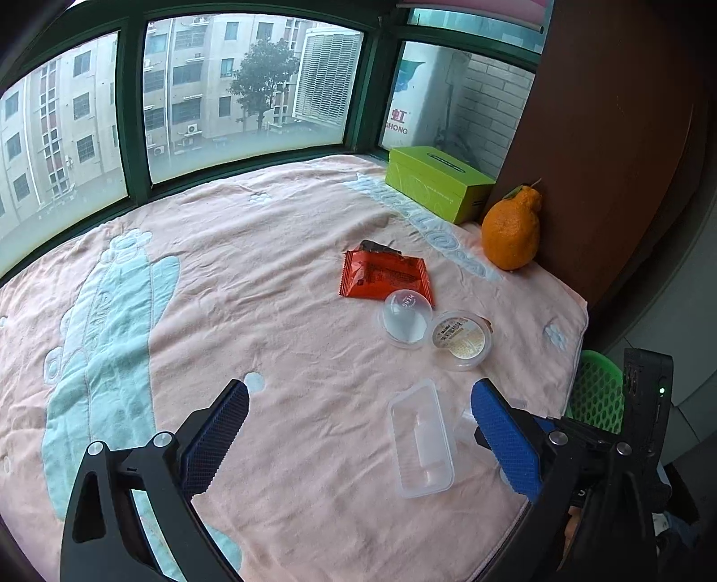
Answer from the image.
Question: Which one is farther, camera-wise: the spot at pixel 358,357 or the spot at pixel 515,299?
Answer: the spot at pixel 515,299

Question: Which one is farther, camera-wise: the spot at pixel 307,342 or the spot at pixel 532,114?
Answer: the spot at pixel 532,114

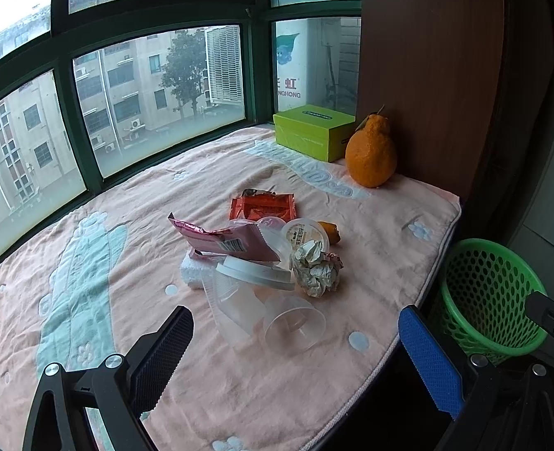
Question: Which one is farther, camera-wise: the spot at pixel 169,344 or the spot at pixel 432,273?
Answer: the spot at pixel 432,273

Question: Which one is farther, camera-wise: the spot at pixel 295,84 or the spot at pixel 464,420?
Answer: the spot at pixel 295,84

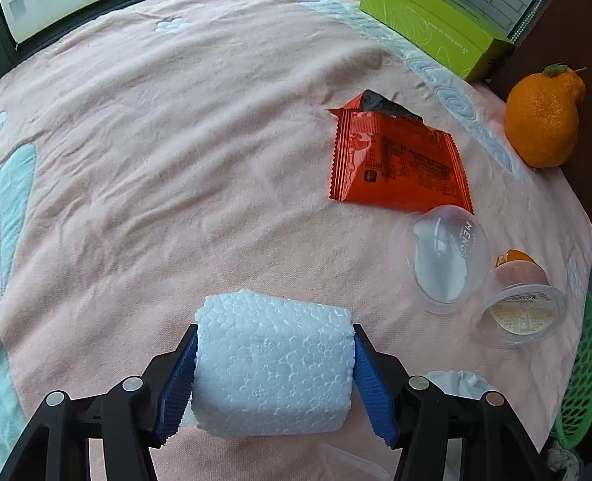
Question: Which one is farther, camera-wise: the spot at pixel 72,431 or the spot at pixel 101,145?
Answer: the spot at pixel 101,145

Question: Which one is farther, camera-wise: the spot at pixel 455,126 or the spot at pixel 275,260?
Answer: the spot at pixel 455,126

